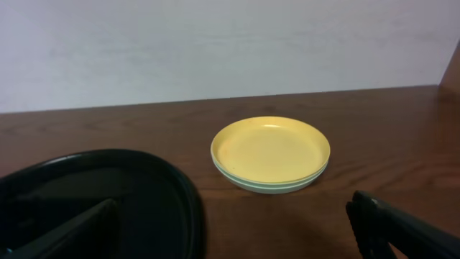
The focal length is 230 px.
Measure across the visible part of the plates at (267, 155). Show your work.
Actual size ≈ 17.9 cm
Edge pixels: (211, 155), (329, 155)
Size in the image = 329 - 211 = 118 px
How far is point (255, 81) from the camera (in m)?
0.597
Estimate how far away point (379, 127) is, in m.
0.452
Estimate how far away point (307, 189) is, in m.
0.326
